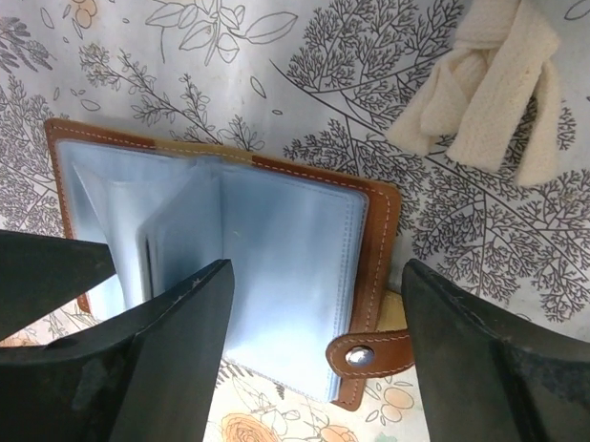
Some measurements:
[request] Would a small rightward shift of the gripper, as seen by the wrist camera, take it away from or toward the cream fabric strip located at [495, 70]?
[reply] Toward
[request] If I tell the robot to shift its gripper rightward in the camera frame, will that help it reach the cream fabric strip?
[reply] Yes
